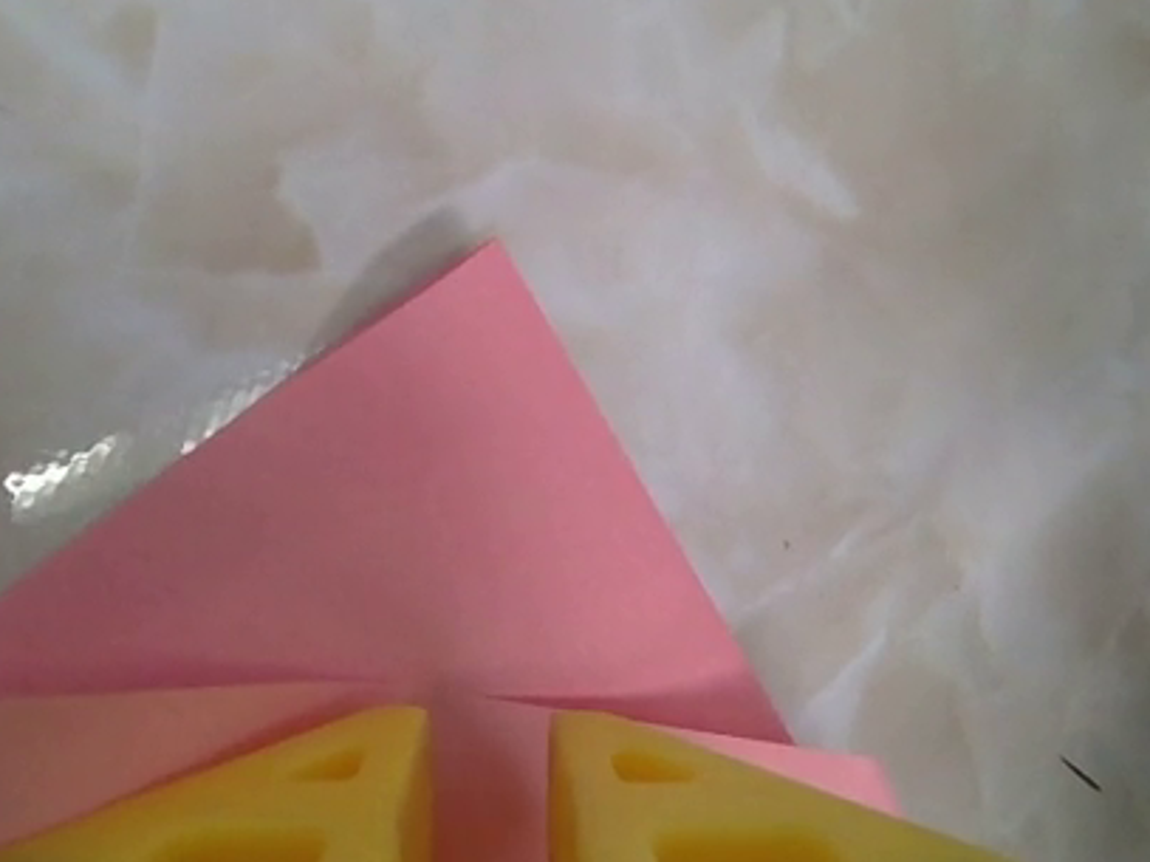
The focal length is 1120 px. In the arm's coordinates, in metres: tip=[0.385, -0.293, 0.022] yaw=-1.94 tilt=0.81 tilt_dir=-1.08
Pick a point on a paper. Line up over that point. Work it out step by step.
Paper: at (416, 518)
Spot straight below the gripper: (457, 751)
Error right in the picture ~ -0.005 m
Error up in the picture ~ 0.021 m
Picture right, in the arm's axes = (cos(yaw), sin(yaw)) = (cos(-1.94), sin(-1.94)) = (-0.361, -0.933)
Picture up, in the arm's axes = (-sin(yaw), cos(yaw)) = (0.933, -0.361)
Move = error right * picture right + error up * picture up = -0.005 * (-0.361, -0.933) + 0.021 * (0.933, -0.361) = (0.021, -0.003) m
New position = tip + move = (0.385, -0.293) + (0.021, -0.003) = (0.406, -0.296) m
Distance to move = sqrt(0.021**2 + (-0.003)**2) = 0.021 m
Already lined up (within 0.02 m)? 0.021 >= 0.02, so no
